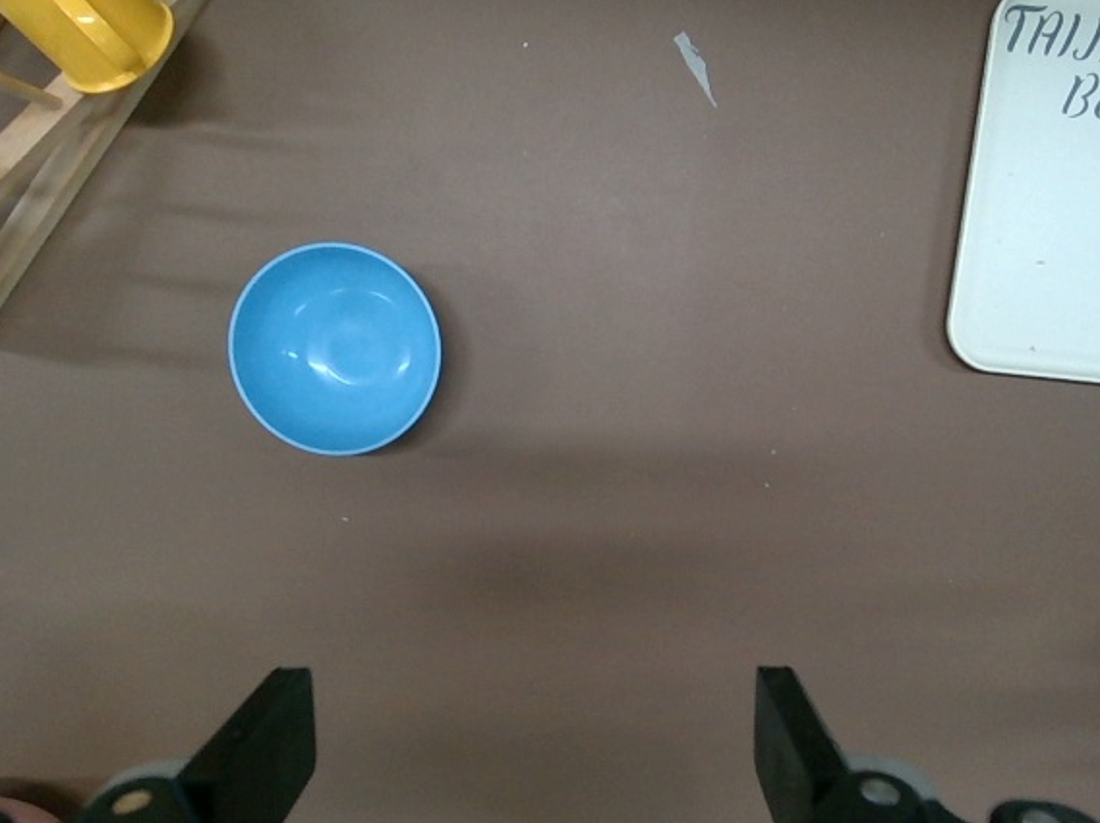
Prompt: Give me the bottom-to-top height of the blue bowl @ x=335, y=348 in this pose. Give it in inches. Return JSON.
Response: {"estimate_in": 1.9}

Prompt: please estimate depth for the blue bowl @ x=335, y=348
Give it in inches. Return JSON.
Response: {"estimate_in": 20.1}

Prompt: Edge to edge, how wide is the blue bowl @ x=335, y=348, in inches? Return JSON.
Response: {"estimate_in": 5.2}

